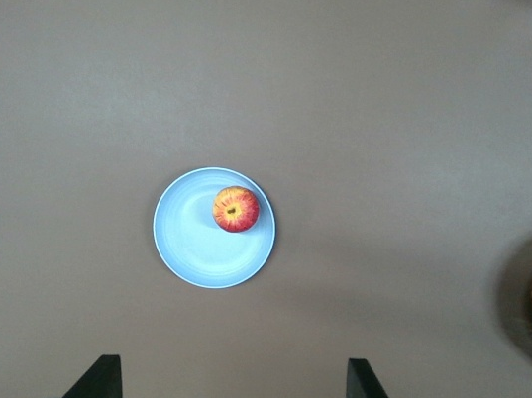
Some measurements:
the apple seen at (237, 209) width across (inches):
2.8
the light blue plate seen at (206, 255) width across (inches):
7.8
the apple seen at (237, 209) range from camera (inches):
23.1
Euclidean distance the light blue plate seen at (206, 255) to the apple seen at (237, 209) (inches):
4.6
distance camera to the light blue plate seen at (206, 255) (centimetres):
65.5
